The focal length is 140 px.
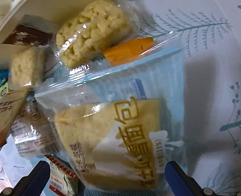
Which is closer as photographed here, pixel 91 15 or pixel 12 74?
pixel 91 15

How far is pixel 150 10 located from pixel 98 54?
76 mm

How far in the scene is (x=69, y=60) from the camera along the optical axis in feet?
0.385

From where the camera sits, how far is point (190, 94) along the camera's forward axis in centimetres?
11.6

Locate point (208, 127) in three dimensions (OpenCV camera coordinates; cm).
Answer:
(8.6, 2.4, 11.0)

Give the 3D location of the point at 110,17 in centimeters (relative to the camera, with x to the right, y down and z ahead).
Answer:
(-0.6, -7.1, 10.5)

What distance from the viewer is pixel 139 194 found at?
0.131m

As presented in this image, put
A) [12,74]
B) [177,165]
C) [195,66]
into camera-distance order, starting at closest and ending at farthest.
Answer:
1. [177,165]
2. [195,66]
3. [12,74]

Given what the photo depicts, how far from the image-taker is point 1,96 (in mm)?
183

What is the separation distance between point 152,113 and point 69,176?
132 mm

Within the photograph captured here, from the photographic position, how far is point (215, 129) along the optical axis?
0.108 m

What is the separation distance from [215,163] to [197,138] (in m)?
0.039

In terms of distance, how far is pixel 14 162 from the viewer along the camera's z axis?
20.9 centimetres

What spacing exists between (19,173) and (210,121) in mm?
347

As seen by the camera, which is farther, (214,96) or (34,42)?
(34,42)

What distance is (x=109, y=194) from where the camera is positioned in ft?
0.467

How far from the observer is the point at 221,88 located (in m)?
0.106

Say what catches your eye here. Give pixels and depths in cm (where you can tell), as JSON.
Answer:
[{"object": "Lipo packet", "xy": [62, 178], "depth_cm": 14.7}, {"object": "yellow cake packet", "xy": [107, 138]}, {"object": "bin", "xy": [1, 23]}, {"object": "orange packet", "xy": [129, 50], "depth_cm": 11.4}, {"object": "puffed rice bar", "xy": [93, 32], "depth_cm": 11.1}]
